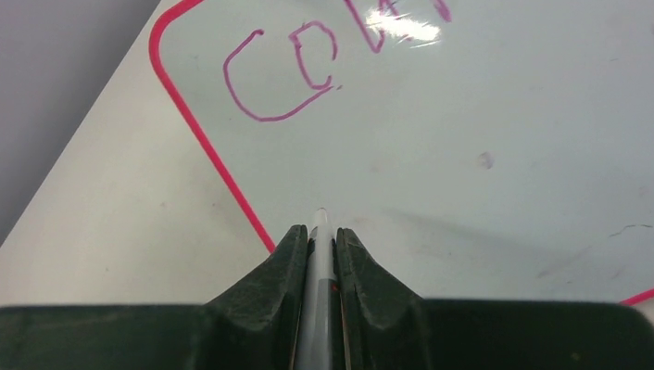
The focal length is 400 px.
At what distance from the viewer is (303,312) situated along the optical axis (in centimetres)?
9.8

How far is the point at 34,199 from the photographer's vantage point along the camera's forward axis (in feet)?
1.837

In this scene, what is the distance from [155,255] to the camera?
1.459 feet

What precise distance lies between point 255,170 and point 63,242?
0.400 metres

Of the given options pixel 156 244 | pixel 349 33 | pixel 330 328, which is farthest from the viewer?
pixel 156 244

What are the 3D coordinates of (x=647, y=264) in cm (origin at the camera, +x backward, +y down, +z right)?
(-24.7, 5.0, 20.1)

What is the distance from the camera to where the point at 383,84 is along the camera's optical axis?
0.227 metres

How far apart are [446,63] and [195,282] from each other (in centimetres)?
32.3

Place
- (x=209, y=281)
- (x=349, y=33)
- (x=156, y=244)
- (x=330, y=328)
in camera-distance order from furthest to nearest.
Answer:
(x=156, y=244) → (x=209, y=281) → (x=349, y=33) → (x=330, y=328)

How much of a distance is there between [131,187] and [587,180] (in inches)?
18.69

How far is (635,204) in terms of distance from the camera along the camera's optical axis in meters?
0.238

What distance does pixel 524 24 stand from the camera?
0.215 meters

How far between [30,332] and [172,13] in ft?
0.745

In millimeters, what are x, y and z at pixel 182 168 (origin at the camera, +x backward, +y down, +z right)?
(-477, -20, -172)

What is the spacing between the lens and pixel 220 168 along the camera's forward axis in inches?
9.63

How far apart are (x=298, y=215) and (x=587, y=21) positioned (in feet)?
0.639

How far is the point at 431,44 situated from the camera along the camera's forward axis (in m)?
0.220

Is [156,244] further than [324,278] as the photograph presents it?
Yes

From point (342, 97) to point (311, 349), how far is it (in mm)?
167

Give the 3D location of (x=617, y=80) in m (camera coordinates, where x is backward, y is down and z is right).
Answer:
(-0.221, -0.058, 0.162)

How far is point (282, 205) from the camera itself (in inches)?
9.84

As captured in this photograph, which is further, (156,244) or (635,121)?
(156,244)

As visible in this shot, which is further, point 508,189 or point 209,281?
point 209,281
